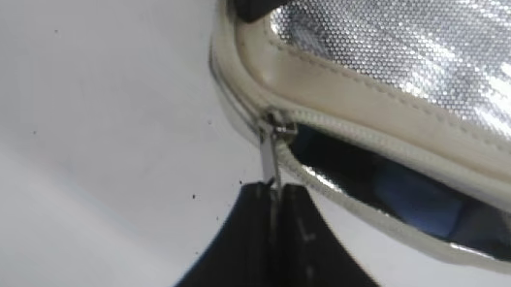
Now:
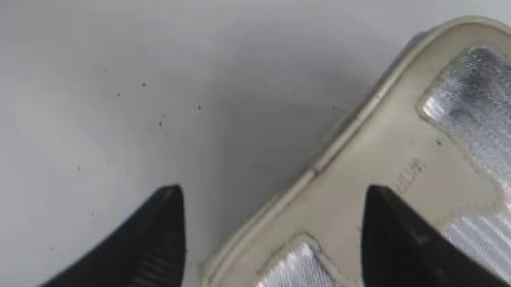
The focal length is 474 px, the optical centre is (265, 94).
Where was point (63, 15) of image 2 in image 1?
out of view
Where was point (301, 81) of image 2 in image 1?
out of view
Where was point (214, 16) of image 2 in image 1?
out of view
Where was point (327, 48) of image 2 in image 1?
out of view
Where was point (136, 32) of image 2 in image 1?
out of view
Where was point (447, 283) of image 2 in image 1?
on the gripper
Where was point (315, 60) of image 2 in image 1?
out of view
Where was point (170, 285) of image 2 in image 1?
on the gripper
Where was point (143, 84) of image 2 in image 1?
out of view
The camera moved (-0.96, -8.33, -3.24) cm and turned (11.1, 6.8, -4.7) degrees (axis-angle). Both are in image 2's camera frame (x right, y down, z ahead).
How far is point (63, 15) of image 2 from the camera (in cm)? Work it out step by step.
In image 1: out of view, so can't triangulate
Depth ≈ 34.7 cm
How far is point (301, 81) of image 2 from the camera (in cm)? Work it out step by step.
In image 1: out of view, so can't triangulate
Depth ≈ 33.9 cm
